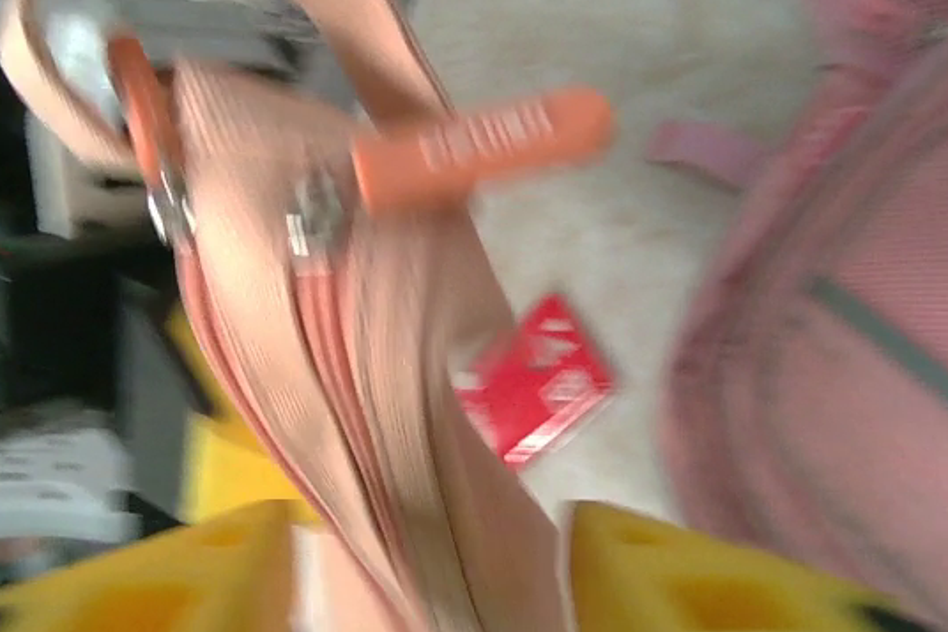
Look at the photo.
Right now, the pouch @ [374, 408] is 0.023 m from the gripper tips.
